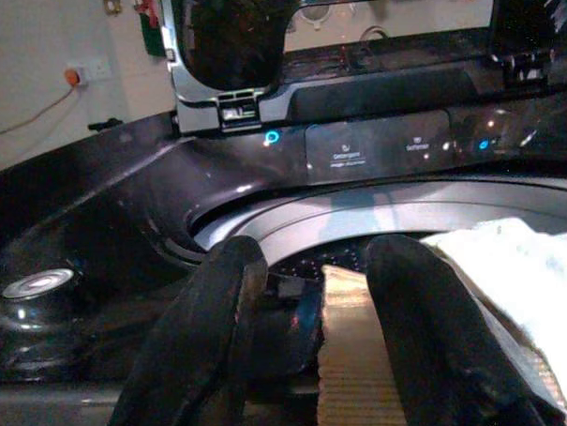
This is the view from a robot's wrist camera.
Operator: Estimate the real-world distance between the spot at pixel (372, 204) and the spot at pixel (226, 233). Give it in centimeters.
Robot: 23.8 cm.
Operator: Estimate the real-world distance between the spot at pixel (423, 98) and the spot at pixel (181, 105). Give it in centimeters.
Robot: 28.8 cm.
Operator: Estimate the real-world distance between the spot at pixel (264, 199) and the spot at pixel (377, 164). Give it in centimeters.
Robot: 15.0 cm.
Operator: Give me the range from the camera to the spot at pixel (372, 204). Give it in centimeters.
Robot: 54.7 cm.
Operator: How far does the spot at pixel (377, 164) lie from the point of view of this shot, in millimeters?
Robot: 487 mm.
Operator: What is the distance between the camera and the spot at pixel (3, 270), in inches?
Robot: 5.9 in.
